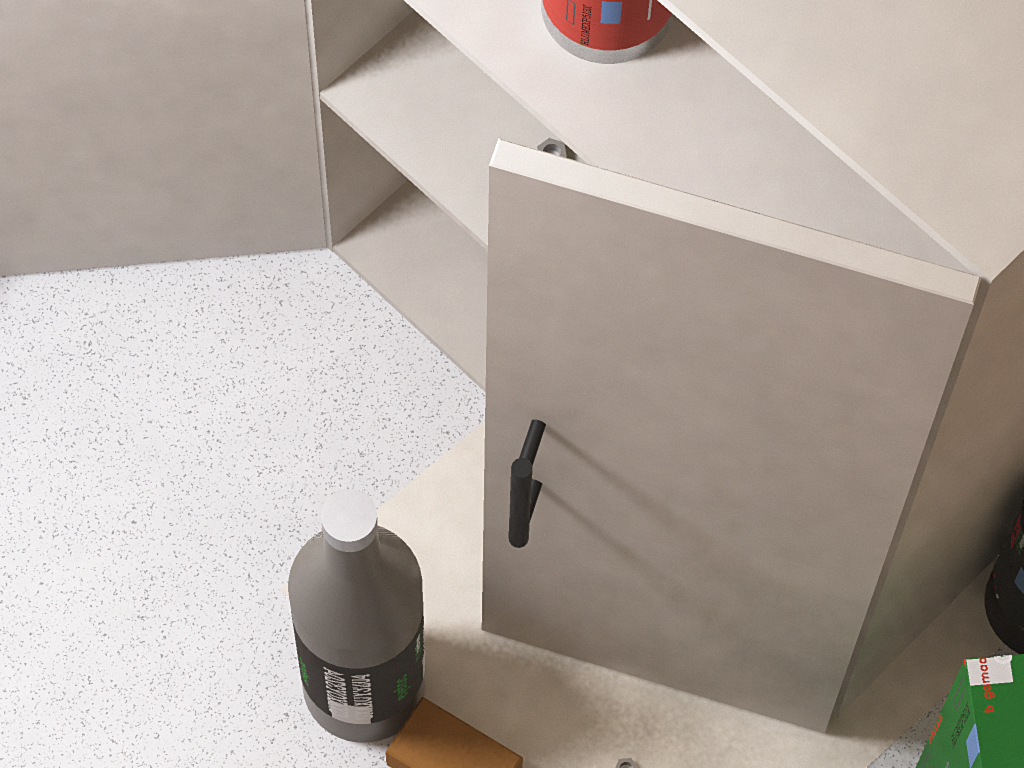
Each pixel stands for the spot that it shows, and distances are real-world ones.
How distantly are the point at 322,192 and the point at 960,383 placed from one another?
635 millimetres

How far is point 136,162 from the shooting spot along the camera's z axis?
6.716 feet

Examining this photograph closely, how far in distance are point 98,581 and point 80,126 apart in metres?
0.295

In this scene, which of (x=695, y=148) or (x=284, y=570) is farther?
(x=284, y=570)

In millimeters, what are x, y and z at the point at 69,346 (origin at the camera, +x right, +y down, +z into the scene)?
(-283, -24, 2163)

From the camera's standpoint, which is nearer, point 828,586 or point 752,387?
point 752,387

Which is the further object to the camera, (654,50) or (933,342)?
(654,50)

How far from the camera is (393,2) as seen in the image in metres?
1.971

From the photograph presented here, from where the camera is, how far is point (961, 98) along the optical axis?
59.07 inches

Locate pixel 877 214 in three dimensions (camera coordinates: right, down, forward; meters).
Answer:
(0.186, -0.086, 1.718)

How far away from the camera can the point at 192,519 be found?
2.119m

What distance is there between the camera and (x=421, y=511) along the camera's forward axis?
6.964ft

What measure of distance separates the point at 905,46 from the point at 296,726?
73.3cm

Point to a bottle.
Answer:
(358, 622)

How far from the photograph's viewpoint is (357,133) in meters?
2.075

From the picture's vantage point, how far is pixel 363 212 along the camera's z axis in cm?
218.1

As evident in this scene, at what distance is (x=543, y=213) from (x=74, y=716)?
2.243ft

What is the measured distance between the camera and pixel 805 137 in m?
1.734
